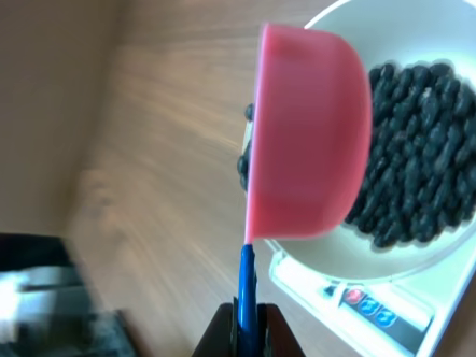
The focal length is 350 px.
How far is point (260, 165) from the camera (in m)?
0.101
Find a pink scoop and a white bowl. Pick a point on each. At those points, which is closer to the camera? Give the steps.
Pink scoop: at (312, 112), depth ≈ 10.0 cm
White bowl: at (401, 31), depth ≈ 20.9 cm
Depths: 10.0 < 20.9
Closer: pink scoop
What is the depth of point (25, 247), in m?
0.884
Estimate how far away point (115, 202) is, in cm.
68.9
